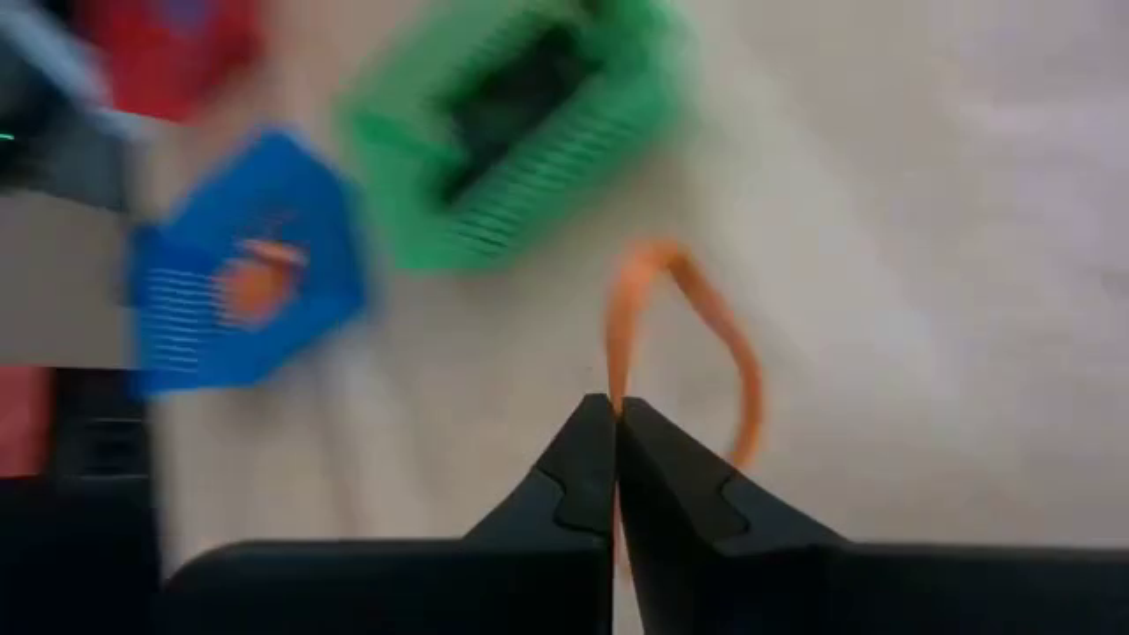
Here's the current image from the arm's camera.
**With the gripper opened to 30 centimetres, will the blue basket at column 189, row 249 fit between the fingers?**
yes

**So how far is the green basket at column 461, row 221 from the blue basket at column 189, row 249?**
24.1 centimetres

